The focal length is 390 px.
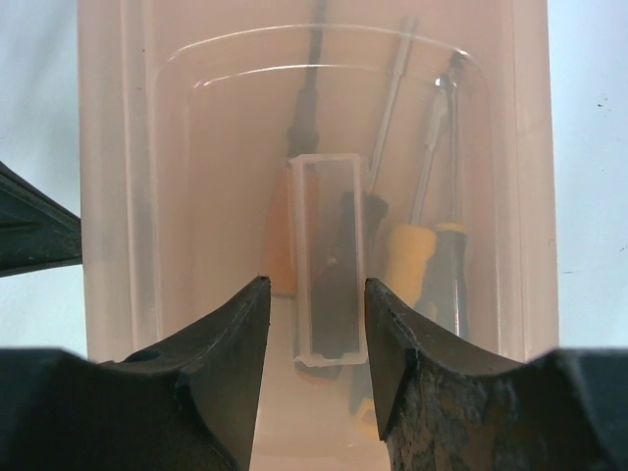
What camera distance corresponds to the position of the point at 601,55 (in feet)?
1.236

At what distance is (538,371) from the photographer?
36mm

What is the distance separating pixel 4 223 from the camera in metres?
0.190

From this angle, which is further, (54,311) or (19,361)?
(54,311)

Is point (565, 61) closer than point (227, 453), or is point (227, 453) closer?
point (227, 453)

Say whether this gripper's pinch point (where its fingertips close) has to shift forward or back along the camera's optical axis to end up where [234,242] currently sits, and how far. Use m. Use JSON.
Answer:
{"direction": "forward", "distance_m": 0.032}

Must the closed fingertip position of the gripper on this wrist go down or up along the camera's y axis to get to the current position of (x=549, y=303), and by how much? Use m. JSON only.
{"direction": "down", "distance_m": 0.041}

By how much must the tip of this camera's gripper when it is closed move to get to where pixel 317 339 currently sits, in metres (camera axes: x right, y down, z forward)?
(0.001, 0.022, 0.009)

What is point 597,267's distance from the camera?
14.72 inches

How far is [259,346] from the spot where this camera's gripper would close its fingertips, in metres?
0.036

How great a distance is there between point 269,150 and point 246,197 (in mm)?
25

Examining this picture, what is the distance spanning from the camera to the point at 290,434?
18.4 centimetres

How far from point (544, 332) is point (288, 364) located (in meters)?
0.287

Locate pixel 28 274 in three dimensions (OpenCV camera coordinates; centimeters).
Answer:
(-25.5, 3.0, 33.6)

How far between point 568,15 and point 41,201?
18.65 inches

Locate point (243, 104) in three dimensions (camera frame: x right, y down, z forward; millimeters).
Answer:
(-36, -66, 185)

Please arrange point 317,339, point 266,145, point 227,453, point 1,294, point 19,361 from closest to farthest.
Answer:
point 19,361
point 227,453
point 317,339
point 266,145
point 1,294

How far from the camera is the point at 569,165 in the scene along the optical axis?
1.217 ft

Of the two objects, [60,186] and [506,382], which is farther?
[60,186]

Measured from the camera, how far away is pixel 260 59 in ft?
0.612

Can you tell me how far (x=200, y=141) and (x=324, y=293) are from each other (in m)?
0.093

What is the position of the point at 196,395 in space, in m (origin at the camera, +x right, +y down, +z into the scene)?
(-0.019, 0.025, 0.061)

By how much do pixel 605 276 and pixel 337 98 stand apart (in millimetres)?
347

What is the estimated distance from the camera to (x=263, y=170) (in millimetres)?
183

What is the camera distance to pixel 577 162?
14.66 inches

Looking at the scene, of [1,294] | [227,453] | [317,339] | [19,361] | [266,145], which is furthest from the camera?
[1,294]

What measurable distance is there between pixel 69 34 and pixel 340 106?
0.972ft
